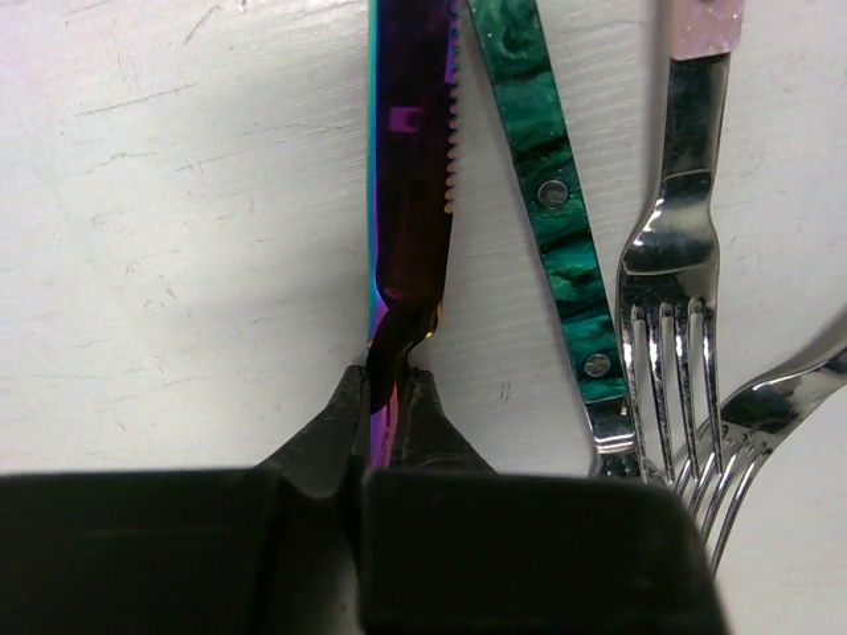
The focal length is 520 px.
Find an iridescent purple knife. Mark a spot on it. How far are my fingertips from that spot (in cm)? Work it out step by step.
Where the fingertips would meet: pixel (394, 381), depth ~ 14.9 cm
Iridescent purple knife: pixel (413, 32), depth ~ 9.8 cm
Ahead = object depth - fingertip depth = 9.8 - 14.9 = -5.1 cm
Right of the fingertips ~ 0.5 cm
Down from the fingertips ~ -7.2 cm
Total distance = sqrt(ahead**2 + right**2 + down**2) = sqrt((-5.1)**2 + 0.5**2 + (-7.2)**2) = 8.8 cm
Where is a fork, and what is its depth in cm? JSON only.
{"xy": [668, 258], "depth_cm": 12.4}
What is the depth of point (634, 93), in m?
0.109
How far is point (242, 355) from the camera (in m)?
0.149
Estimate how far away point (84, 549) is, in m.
0.031
